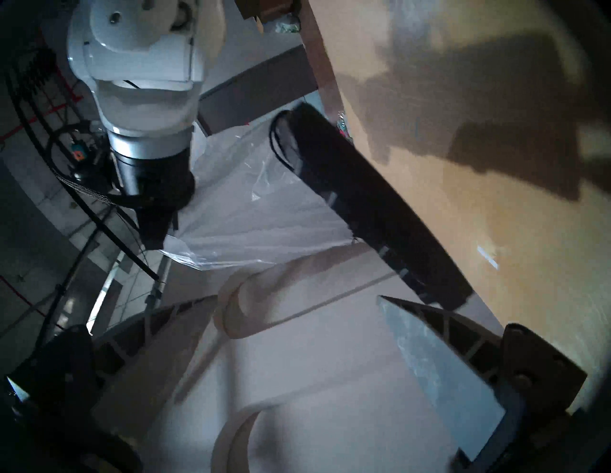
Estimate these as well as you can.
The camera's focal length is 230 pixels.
> Tell me the depth offset from the spot at pixel (x=417, y=57) to the spot at pixel (x=287, y=285). (in feet)
6.5
> between the spot at pixel (x=170, y=406) and the spot at pixel (x=262, y=10) which is further from camera
spot at pixel (x=262, y=10)
> How far into the scene is the spot at pixel (x=295, y=27), counting from the camera? (in feet)
9.3
> Give me the depth of the spot at pixel (x=340, y=83). (in feet)
1.8
> How much distance lies between the spot at pixel (x=417, y=57) and the spot at pixel (x=287, y=285), point to point? (in feet)
7.0
> What depth would a depth sensor at the camera report for the spot at pixel (x=161, y=435)? (in feet)
4.6
